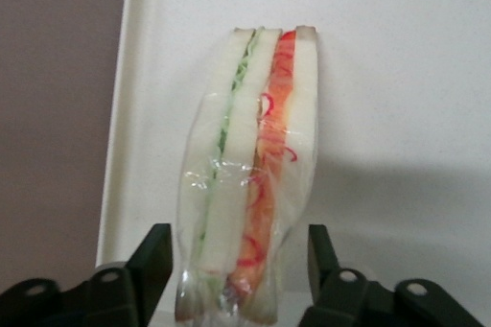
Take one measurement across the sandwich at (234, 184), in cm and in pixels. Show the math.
Actual span: about 5.2 cm
Endpoints: (179, 176), (309, 195)
Span in pixels = sqrt((309 - 179)^2 + (195 - 176)^2) = 131 px
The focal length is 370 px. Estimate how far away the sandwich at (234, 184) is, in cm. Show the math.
Depth = focal length * actual span / span in pixels = 370 * 5.2 / 131 = 14.7 cm
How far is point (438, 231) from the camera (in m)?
0.21
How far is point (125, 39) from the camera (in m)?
0.21
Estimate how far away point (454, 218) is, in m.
0.21
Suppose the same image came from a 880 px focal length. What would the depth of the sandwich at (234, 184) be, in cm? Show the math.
Depth = focal length * actual span / span in pixels = 880 * 5.2 / 131 = 34.9 cm
